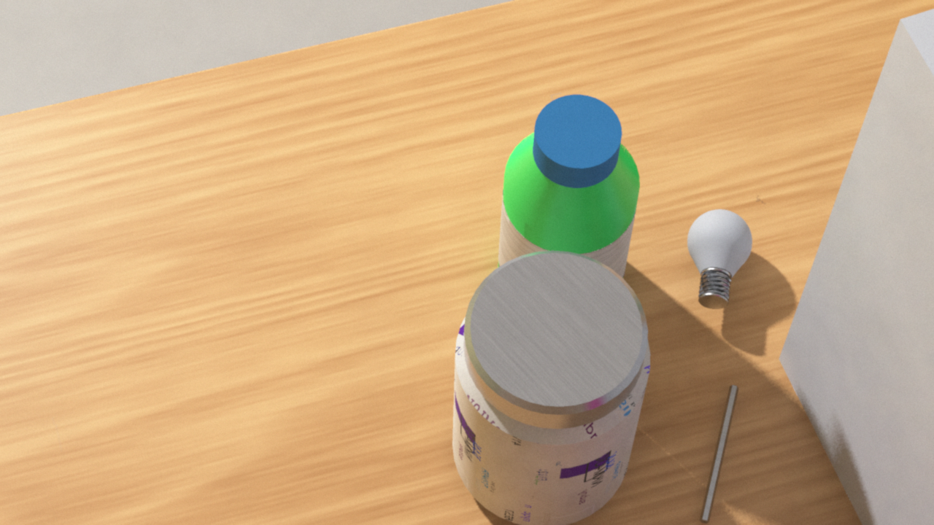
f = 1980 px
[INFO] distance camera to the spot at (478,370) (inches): 25.2
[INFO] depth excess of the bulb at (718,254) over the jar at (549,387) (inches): 4.6
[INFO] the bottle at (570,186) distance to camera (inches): 26.8
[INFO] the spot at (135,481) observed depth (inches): 28.6
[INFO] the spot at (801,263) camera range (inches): 30.5
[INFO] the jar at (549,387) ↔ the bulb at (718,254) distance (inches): 5.6
